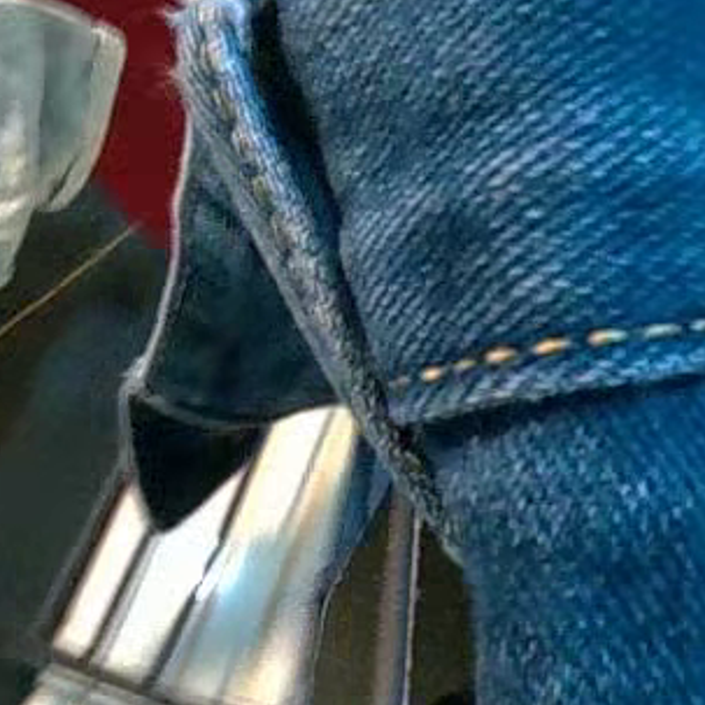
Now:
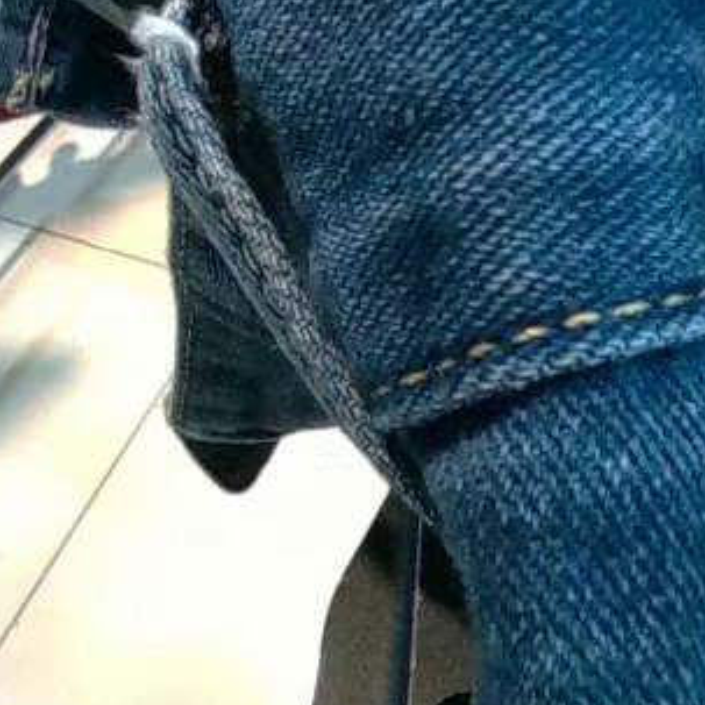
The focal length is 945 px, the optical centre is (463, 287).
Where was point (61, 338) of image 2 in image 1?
hidden
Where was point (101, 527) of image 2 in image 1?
hidden
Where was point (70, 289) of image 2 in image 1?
hidden
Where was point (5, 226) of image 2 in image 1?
hidden
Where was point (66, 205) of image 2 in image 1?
hidden
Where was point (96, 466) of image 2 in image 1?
hidden
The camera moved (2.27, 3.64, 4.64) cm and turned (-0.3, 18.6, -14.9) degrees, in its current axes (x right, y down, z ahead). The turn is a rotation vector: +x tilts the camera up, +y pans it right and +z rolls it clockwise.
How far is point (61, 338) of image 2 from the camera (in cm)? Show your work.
Match in image 1: hidden, so can't triangulate
Depth by eye ≈ 106.0 cm
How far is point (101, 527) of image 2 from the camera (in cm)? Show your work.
Match in image 1: hidden, so can't triangulate
Depth by eye ≈ 93.8 cm
